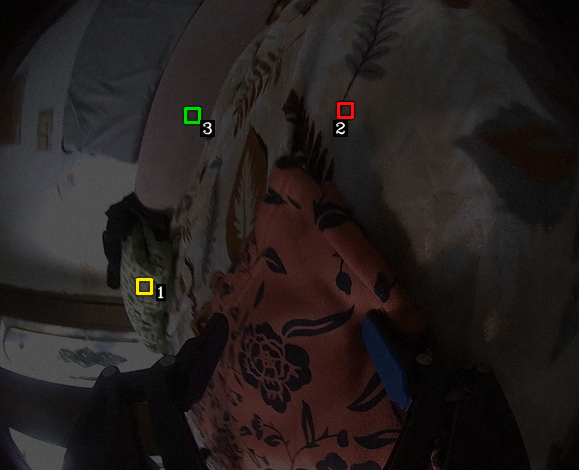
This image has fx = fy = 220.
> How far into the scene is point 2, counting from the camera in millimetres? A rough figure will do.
142 millimetres
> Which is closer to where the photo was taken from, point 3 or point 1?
point 3
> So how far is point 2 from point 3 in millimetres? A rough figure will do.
399 millimetres
